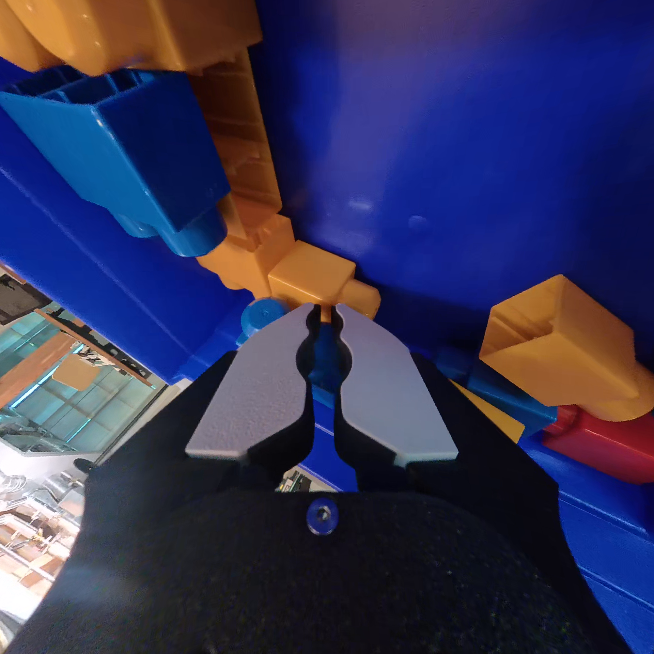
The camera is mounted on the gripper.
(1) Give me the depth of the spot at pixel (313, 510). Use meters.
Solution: approximately 0.051 meters
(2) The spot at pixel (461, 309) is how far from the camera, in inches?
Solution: approximately 5.6 inches
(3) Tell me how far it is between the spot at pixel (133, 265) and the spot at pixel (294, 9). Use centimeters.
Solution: approximately 13.5 centimeters
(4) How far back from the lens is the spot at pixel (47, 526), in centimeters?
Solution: approximately 388.9 centimeters
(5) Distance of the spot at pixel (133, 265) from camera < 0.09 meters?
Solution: no
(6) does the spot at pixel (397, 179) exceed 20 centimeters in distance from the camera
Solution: no
